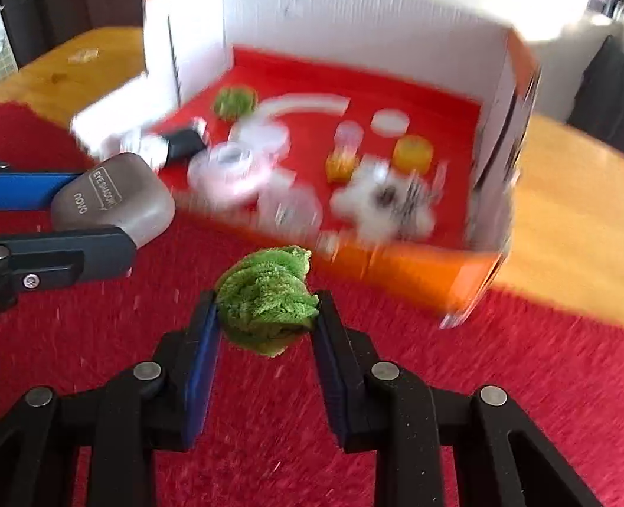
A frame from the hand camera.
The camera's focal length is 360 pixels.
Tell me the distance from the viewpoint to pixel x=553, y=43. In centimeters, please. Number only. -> 84.7
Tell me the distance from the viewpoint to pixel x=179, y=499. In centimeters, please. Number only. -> 11.3
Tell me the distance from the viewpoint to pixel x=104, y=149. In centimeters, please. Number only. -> 20.8
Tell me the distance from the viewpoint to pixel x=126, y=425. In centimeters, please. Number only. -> 6.0
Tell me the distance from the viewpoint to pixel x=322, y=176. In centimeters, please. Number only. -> 22.4
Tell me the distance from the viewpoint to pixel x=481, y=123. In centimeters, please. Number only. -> 26.8
